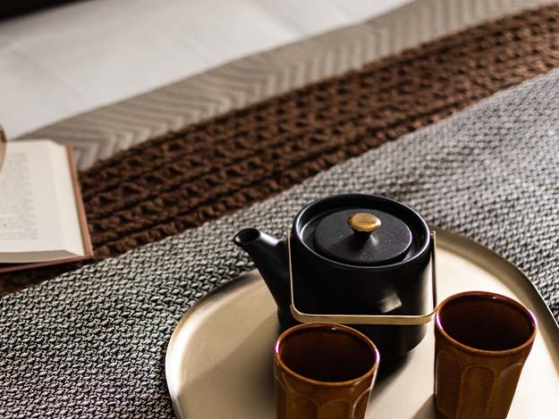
1. Length of the black teapot at x=351, y=269 (longest side) in inches? Number only.
6
2. Please estimate how far the black teapot at x=351, y=269 lies from the gold tray at x=393, y=411. Answer in inches. Number only.
5
